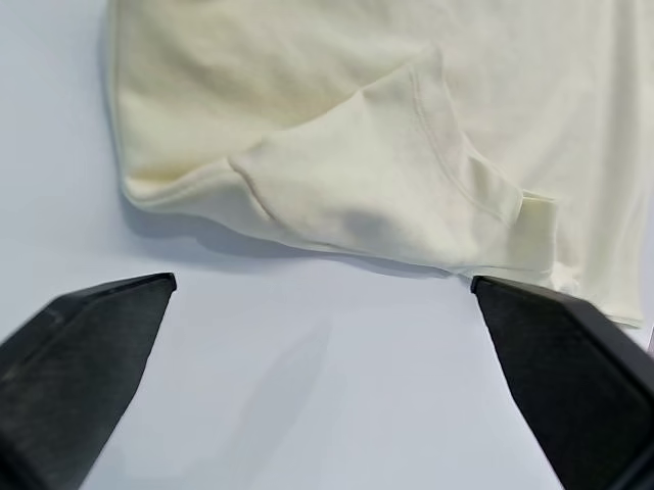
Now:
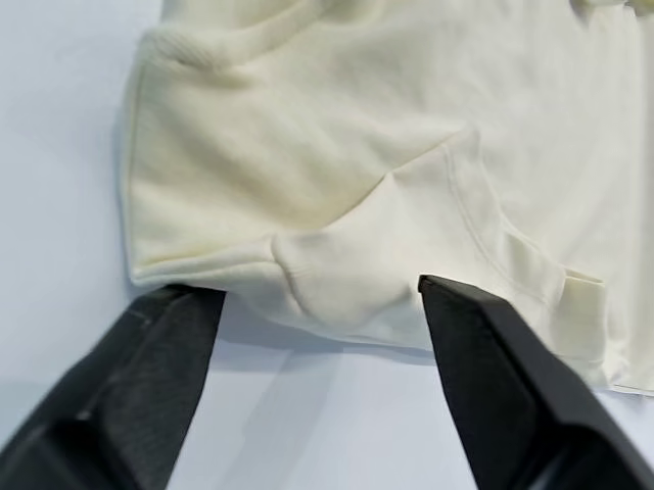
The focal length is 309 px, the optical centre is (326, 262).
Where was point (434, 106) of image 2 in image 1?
[403, 26]
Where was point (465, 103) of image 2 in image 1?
[433, 26]
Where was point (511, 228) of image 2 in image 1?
[473, 151]
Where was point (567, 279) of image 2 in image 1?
[524, 199]
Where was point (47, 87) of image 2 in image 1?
out of view
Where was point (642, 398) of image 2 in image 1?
hidden
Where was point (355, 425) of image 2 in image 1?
[331, 323]
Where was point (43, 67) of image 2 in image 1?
out of view
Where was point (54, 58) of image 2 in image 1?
out of view
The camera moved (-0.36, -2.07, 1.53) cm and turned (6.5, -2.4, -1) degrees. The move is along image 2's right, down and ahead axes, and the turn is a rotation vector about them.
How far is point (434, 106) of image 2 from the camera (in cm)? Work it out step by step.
In image 1: (403, 26)
Lens distortion: small
With the camera's turn undone = (403, 26) rotated by (-6.5, 2.4, 1) degrees = (414, 76)
Disparity in y = 76 − 106 = -30 px
Pixels from centre = 76 − 262 = -186 px
Depth = (focal length × move down − pixels from centre × move ahead) ÷ disparity = (309 × (-2.07) − (-186) × 1.53) ÷ (-30) = (-639.63 − (-284.58)) ÷ (-30) = -355.05 ÷ (-30) = 11.8 cm
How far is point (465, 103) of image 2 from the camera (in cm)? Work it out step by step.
In image 1: (433, 26)
Lens distortion: small
With the camera's turn undone = (433, 26) rotated by (-6.5, 2.4, 1) degrees = (443, 76)
Disparity in y = 76 − 103 = -27 px
Pixels from centre = 76 − 262 = -186 px
Depth = (focal length × move down − pixels from centre × move ahead) ÷ disparity = (309 × (-2.07) − (-186) × 1.53) ÷ (-27) = (-639.63 − (-284.58)) ÷ (-27) = -355.05 ÷ (-27) = 13.2 cm
